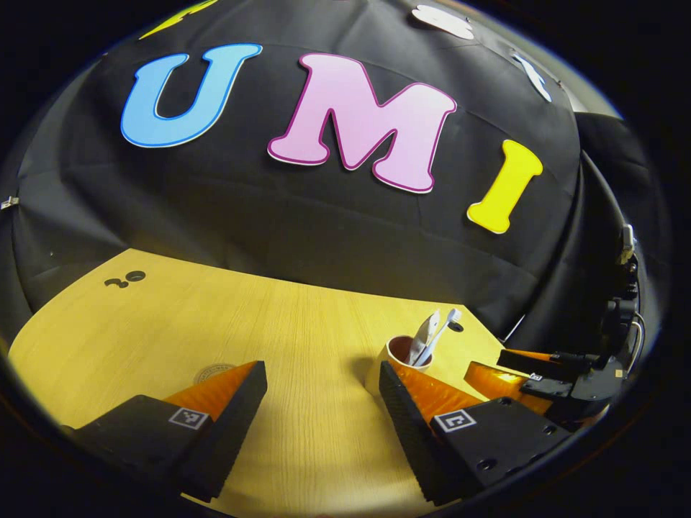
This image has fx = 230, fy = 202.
Depth reading at the spot at pixel (229, 401)? 0.084 metres
What's the camera depth reading for the spot at pixel (234, 116)? 0.326 metres
I'm checking: the spot at pixel (240, 99) further than 0.1 metres from the camera? True or false? true
